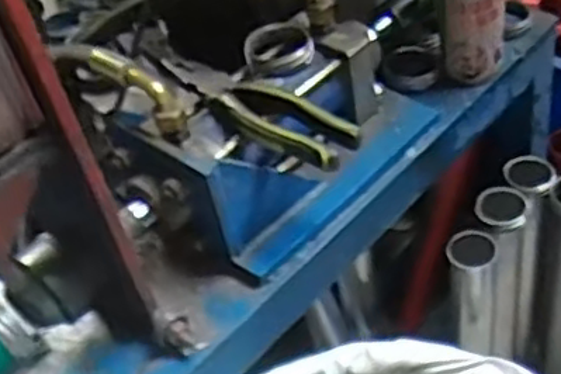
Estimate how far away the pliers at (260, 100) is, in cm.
66.1
